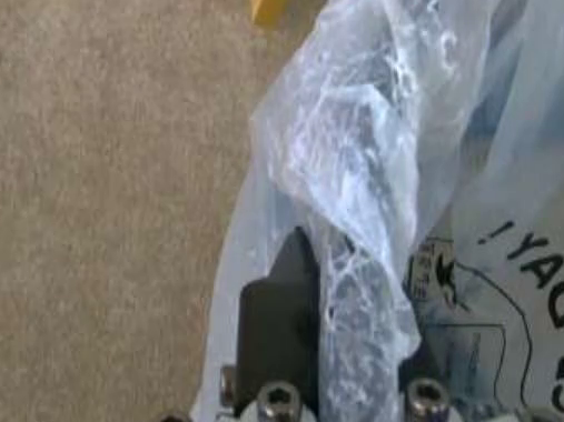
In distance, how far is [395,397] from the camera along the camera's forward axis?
10.5 cm

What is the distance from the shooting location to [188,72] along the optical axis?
550mm

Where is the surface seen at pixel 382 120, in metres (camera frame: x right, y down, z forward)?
(0.022, -0.014, 0.119)

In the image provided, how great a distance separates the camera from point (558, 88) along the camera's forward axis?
0.665 feet

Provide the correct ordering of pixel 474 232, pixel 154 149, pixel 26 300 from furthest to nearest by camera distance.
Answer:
pixel 154 149
pixel 26 300
pixel 474 232

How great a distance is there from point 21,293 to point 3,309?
1.6 cm

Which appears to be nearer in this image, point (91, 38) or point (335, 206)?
point (335, 206)

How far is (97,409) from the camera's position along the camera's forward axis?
0.404 m

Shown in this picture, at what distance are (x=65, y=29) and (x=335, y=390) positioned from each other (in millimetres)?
483

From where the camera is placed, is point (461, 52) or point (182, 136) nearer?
point (461, 52)

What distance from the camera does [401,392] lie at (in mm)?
107

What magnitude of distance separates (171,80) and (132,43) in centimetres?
4.6

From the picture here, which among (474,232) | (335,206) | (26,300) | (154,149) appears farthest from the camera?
(154,149)

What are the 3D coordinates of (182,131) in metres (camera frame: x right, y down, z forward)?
(-0.093, -0.056, 0.523)

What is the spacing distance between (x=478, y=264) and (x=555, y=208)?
3.7cm

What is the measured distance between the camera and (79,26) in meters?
0.519

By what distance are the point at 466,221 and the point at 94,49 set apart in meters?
0.395

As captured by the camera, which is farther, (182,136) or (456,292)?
(182,136)

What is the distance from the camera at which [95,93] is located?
0.500 metres

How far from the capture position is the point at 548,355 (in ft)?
0.792

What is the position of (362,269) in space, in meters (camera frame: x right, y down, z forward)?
(0.016, 0.009, 0.111)

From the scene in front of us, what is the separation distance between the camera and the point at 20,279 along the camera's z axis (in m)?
0.417
